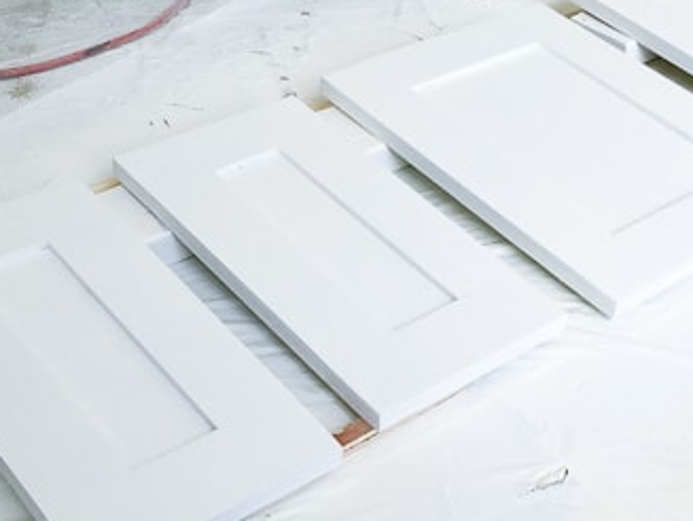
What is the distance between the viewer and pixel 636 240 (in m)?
1.78

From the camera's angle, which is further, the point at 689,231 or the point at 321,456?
the point at 689,231

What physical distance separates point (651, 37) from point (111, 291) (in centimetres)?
117

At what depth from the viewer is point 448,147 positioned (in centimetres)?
193

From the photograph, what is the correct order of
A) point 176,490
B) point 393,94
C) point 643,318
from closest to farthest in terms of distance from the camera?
point 176,490 < point 643,318 < point 393,94

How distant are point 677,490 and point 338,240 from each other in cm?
61

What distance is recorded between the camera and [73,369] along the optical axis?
5.07 ft

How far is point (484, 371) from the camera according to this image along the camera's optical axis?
1592mm

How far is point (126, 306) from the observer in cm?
162

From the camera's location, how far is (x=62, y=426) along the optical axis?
1454 millimetres

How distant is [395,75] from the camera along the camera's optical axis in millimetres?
2078

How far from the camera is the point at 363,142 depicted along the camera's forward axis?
77.6 inches

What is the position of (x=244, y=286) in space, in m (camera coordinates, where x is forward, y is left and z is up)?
(1.67, 0.14, -0.04)

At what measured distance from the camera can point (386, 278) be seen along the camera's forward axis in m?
1.71

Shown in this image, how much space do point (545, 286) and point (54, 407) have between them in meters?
0.74

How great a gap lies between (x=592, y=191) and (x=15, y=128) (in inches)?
39.0

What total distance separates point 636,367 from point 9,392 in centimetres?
84

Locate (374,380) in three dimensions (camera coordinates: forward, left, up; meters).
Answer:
(1.54, -0.04, -0.15)

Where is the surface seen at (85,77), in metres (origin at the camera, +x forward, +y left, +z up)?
(2.21, 0.48, 0.34)

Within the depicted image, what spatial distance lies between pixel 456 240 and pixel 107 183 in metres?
0.58

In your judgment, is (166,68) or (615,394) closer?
(615,394)

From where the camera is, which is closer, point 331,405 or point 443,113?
point 331,405

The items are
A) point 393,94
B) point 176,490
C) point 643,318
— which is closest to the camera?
point 176,490
